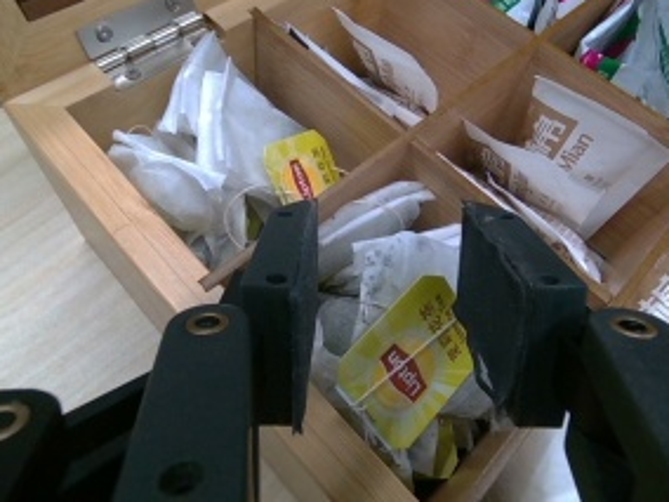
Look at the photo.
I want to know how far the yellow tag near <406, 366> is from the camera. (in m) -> 0.108
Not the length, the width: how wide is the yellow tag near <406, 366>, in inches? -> 1.1
